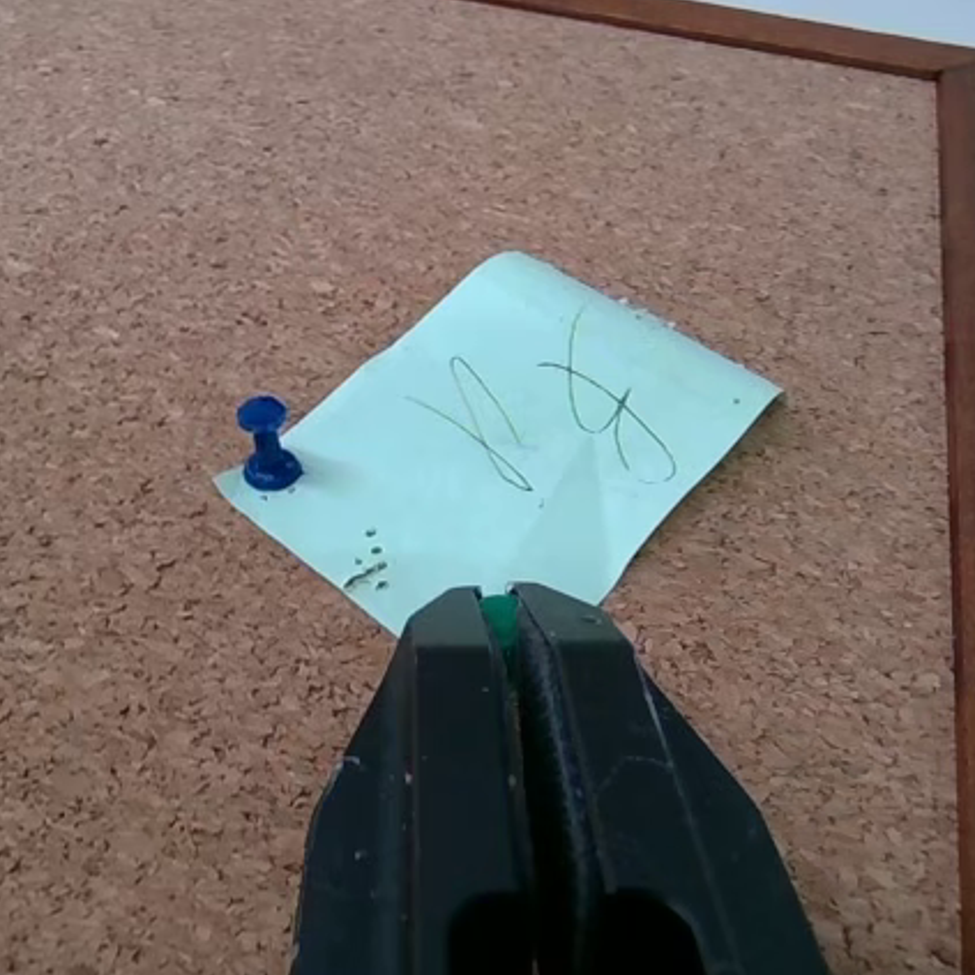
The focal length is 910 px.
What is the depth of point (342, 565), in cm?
11.6
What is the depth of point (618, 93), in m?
0.202
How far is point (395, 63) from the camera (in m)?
0.207
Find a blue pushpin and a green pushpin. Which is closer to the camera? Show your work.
Blue pushpin: at (270, 446), depth ≈ 12.2 cm
Green pushpin: at (496, 607), depth ≈ 9.6 cm
Depths: 9.6 < 12.2
Answer: green pushpin
